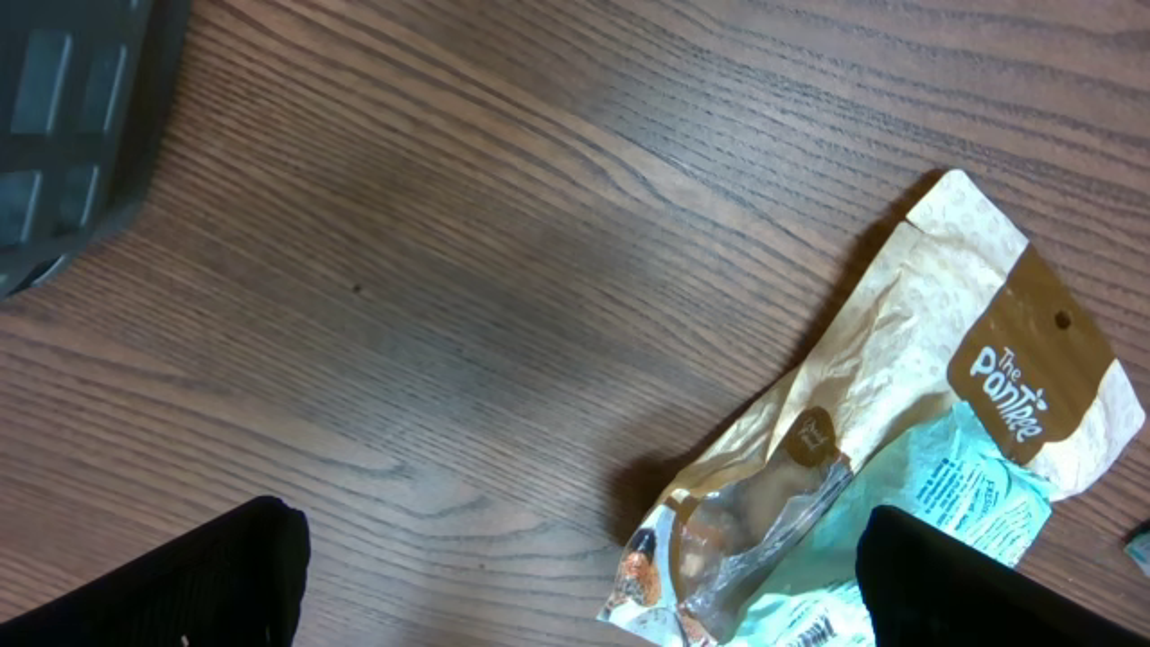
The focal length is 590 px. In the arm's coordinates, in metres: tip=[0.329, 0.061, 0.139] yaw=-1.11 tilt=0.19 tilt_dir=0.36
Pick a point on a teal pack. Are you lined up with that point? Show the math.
Teal pack: at (940, 475)
Where the gripper would land: (566, 314)
Offset right in the image ≈ 0.128 m
Offset up in the image ≈ -0.043 m
Image right, in the arm's axes = (cos(yaw), sin(yaw)) = (cos(-1.11), sin(-1.11)) = (0.445, -0.896)
Image up, in the arm's axes = (-sin(yaw), cos(yaw)) = (0.896, 0.445)
Move = offset right * image right + offset up * image up = 0.128 * (0.445, -0.896) + (-0.043) * (0.896, 0.445) = (0.018, -0.134) m
New position = tip + move = (0.329, 0.061) + (0.018, -0.134) = (0.347, -0.073) m
Length of the move = sqrt(0.018^2 + (-0.134)^2) = 0.135 m
Lined up (within 0.02 m)? 0.135 >= 0.02, so no
